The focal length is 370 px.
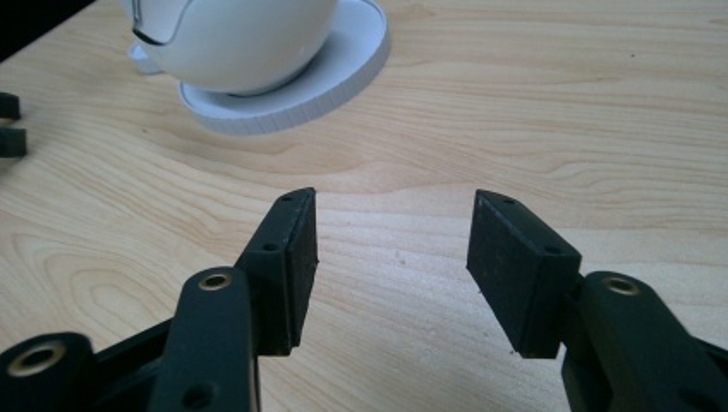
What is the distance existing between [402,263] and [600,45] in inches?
7.41

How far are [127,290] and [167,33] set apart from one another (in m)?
0.164

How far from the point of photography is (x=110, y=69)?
1.218ft

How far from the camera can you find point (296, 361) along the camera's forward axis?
0.505 feet

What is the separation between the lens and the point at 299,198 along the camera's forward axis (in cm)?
10.2

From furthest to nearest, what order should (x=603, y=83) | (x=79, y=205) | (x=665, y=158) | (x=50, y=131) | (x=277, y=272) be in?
1. (x=50, y=131)
2. (x=79, y=205)
3. (x=603, y=83)
4. (x=665, y=158)
5. (x=277, y=272)

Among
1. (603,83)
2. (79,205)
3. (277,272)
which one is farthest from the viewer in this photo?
(79,205)

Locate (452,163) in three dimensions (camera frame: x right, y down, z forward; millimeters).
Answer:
(47, -22, 197)

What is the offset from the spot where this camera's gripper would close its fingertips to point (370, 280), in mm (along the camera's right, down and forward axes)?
(-6, 27, 56)

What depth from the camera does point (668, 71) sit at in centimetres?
20.3

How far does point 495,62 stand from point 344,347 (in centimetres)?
19.7

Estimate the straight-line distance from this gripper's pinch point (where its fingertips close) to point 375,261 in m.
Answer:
0.064

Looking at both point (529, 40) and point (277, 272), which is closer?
point (277, 272)

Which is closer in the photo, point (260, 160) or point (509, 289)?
point (509, 289)

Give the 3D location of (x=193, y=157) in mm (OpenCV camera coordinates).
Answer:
(-116, -33, 253)

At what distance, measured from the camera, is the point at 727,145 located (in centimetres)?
16.9

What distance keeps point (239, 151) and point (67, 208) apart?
125 mm

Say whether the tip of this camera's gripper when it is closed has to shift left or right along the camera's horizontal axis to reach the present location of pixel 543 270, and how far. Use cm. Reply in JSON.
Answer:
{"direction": "right", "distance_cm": 2.6}

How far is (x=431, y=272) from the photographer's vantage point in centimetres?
16.4

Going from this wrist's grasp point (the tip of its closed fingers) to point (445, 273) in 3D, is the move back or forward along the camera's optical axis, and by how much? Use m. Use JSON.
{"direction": "forward", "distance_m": 0.050}

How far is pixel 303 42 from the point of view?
0.711ft

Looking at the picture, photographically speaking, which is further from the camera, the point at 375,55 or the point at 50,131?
the point at 50,131

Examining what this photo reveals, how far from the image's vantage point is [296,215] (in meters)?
0.090

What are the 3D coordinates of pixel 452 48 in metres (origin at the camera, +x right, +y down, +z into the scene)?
(0.062, -0.110, 0.260)

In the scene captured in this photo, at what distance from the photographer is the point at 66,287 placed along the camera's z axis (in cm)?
20.7

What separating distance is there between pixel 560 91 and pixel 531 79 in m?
0.019

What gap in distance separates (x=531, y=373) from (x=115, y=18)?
0.570 metres
